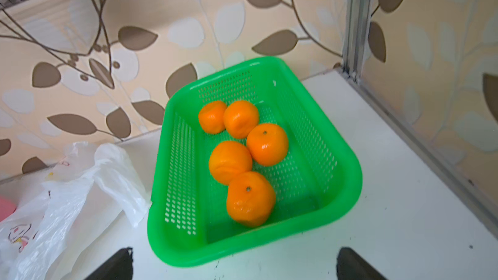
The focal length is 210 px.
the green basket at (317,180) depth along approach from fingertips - 20.5 cm
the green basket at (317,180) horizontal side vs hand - right
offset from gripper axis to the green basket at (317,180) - right by 13.0 cm, then down by 10.5 cm
